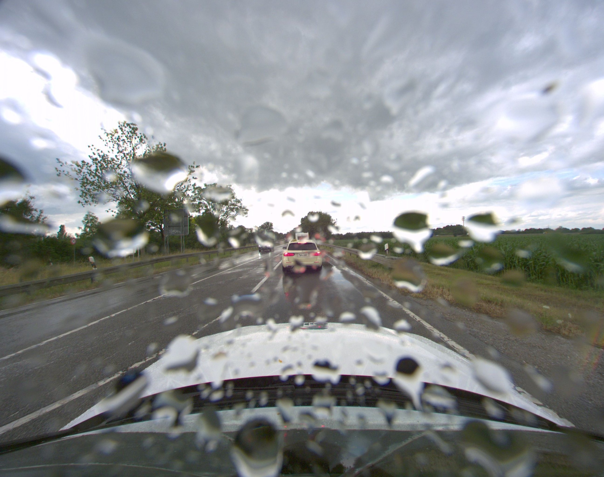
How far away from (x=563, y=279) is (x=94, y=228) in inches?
1766

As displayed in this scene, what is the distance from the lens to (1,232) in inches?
865

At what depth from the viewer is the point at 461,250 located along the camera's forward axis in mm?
14845

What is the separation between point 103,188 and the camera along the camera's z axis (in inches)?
777

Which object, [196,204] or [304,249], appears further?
[196,204]

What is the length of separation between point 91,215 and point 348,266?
3695 centimetres

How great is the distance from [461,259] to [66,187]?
2958 cm

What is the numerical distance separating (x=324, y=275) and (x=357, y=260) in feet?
14.9

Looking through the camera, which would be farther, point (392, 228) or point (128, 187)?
point (128, 187)

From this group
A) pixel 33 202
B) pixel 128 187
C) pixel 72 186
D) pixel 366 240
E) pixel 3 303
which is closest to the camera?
pixel 3 303

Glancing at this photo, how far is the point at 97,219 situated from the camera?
32177mm

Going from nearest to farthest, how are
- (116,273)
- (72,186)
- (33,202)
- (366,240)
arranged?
1. (116,273)
2. (72,186)
3. (33,202)
4. (366,240)

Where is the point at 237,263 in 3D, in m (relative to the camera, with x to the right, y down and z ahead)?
(-4.60, 1.75, 15.07)

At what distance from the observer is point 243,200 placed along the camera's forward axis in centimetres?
3982

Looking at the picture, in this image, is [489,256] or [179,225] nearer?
[489,256]

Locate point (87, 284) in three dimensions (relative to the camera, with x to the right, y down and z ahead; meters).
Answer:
(-8.80, 1.87, 9.11)

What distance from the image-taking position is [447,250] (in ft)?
53.9

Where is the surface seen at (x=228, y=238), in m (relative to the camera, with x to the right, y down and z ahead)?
(-22.93, 0.28, 66.64)

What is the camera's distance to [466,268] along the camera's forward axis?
47.9 ft

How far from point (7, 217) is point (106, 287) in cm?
3001

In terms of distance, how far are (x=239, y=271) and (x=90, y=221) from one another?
33.3 metres

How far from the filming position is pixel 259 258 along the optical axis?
1903cm

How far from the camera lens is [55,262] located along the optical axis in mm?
26601
